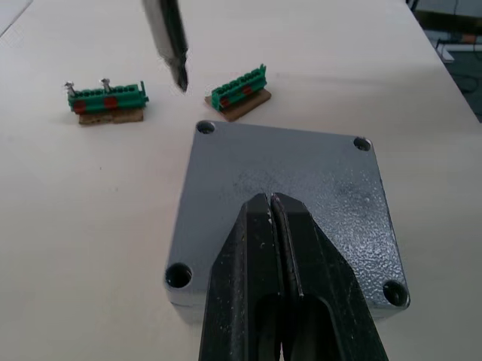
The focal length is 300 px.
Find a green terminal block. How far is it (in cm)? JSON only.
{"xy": [228, 94], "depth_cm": 20.5}
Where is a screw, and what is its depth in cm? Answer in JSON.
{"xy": [69, 86], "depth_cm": 18.6}
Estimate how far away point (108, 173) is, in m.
0.177
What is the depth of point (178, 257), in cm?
9.5
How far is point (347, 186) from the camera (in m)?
0.119
